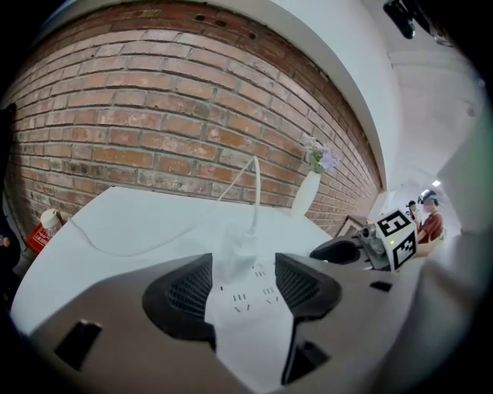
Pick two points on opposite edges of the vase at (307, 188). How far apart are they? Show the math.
Actual size ≈ 19.7 cm
Opposite edges: (296, 216), (315, 172)
Size in the image = √((315 − 296)² + (216 − 172)²) = 48 px
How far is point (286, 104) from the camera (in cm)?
35.7
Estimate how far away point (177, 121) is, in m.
0.27
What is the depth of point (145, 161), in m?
0.28
